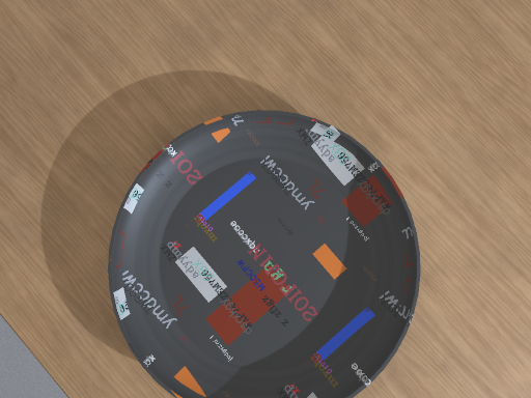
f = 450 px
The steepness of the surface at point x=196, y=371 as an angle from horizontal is 30°.
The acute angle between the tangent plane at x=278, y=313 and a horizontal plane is 0°.
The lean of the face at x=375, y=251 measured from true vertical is 66°.
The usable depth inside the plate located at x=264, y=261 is 2.7cm.
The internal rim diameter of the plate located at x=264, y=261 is 23.8cm.
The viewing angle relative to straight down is 7°.
